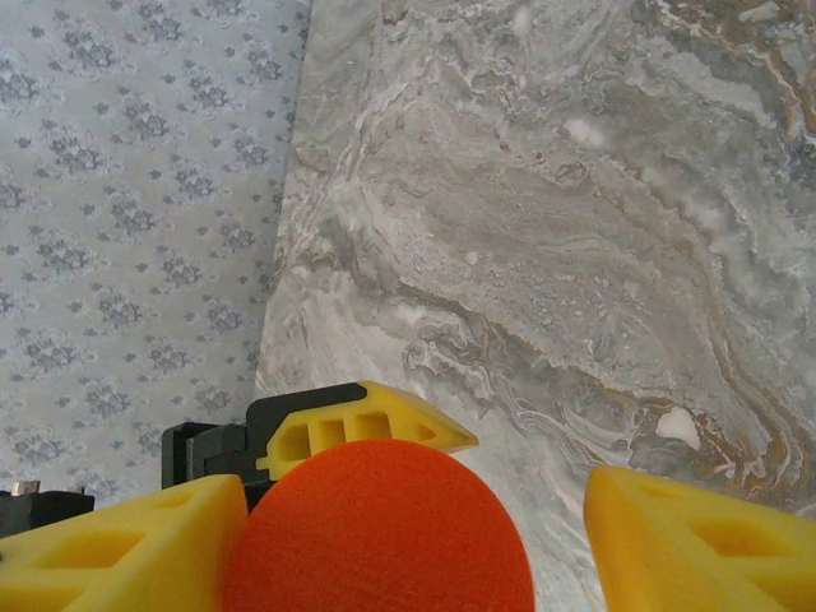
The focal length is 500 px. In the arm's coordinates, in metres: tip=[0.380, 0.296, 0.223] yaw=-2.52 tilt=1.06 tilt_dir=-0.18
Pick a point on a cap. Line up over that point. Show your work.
Cap: pixel (375, 531)
Spot straight below the gripper: (415, 495)
Error right in the image ≈ 0.006 m, after correcting for the viewing angle (in raw pixels, the point is left of the landing spot)
Error up in the image ≈ -0.004 m
Image right, in the arm's axes = (cos(yaw), sin(yaw)) = (cos(-2.52), sin(-2.52)) = (-0.813, -0.582)
Image up, in the arm's axes = (-sin(yaw), cos(yaw)) = (0.582, -0.813)
Move = error right × image right + error up × image up = 0.006 × (-0.813, -0.582) + (-0.004) × (0.582, -0.813) = (-0.007, 0.000) m
New position = tip + move = (0.380, 0.296) + (-0.007, 0.000) = (0.373, 0.296) m
Length of the move = √((-0.007)² + 0.000²) = 0.007 m
Lined up before the move (within 0.02 m)? 0.007 < 0.02, so yes
